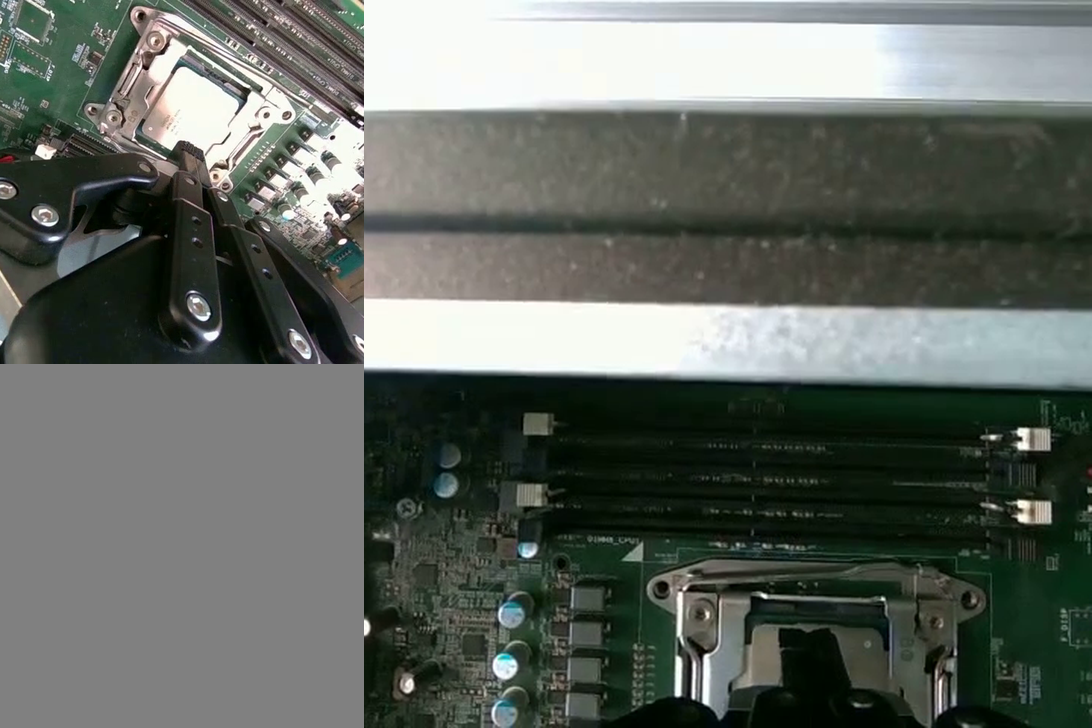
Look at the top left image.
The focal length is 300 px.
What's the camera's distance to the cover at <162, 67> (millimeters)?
Looks like 149mm.

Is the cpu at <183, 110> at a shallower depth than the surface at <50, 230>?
no

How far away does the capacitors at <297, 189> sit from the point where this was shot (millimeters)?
198mm or so.

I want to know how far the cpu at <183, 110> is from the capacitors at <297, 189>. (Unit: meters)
About 0.093m, straight-line.

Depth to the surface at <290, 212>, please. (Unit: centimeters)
Somewhere near 19.9cm.

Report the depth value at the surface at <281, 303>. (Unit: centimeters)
7.7cm.

